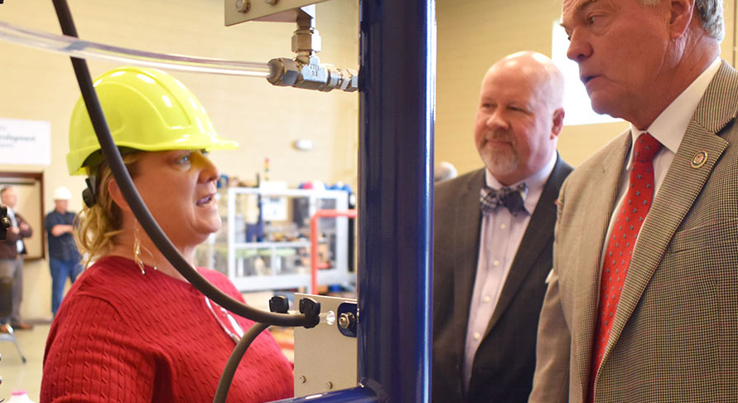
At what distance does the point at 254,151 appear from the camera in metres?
9.80

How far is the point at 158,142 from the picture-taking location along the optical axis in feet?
3.90

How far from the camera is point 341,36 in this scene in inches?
435

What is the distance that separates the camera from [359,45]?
656 millimetres

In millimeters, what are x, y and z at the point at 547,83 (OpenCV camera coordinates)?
(488, -322, 2137)

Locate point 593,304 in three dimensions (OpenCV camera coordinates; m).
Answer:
(0.38, 0.17, 1.29)

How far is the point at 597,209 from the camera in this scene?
138 centimetres

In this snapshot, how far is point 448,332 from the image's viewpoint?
1.89m

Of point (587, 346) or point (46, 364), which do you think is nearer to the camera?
point (46, 364)

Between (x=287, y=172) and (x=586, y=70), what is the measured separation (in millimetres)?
9009

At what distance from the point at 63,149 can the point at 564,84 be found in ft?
24.1

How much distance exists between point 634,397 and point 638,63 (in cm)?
54

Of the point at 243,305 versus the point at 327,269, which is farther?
the point at 327,269

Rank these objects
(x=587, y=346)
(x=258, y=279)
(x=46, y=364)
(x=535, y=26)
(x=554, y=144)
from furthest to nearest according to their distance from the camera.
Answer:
(x=535, y=26) → (x=258, y=279) → (x=554, y=144) → (x=587, y=346) → (x=46, y=364)

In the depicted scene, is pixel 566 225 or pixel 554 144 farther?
pixel 554 144

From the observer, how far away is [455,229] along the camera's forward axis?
202 centimetres

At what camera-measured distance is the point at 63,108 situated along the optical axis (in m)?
8.28

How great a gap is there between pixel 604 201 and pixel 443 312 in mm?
664

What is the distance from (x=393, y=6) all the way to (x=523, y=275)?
4.29 feet

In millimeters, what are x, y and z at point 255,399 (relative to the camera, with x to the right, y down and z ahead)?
(-171, 298, 1112)

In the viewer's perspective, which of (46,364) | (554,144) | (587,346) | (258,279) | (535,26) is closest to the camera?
(46,364)

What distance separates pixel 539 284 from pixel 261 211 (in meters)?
7.14

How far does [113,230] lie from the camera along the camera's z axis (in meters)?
1.23
